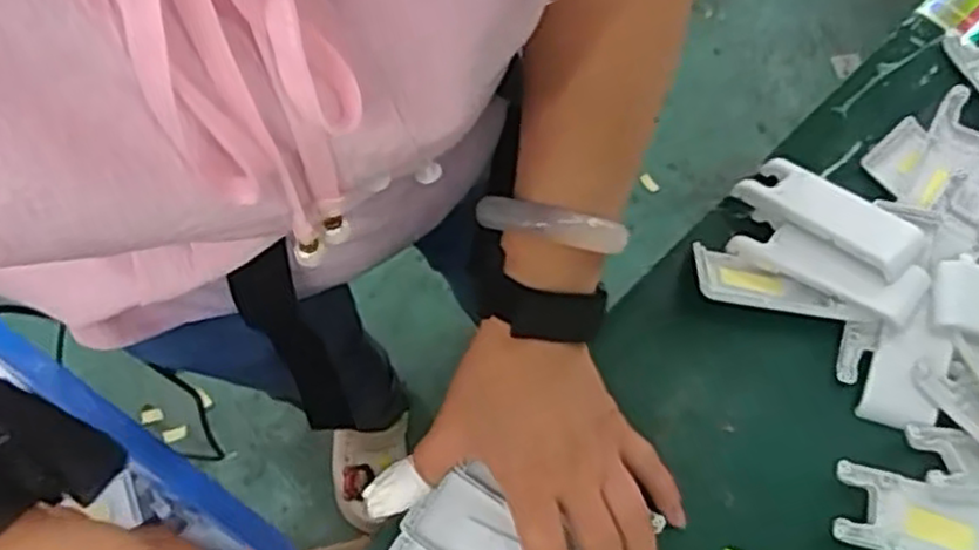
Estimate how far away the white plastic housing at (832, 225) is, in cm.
48.2
